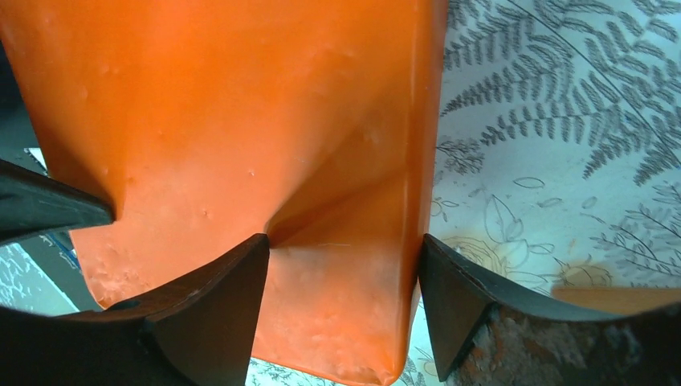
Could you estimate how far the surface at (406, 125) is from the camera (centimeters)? It's roughly 11.1 cm from the lens.
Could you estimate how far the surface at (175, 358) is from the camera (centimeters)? It's roughly 6.6 cm from the lens.
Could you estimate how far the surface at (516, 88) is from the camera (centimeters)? It's roughly 14.8 cm from the lens.
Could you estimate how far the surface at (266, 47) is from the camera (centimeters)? It's roughly 11.7 cm from the lens.
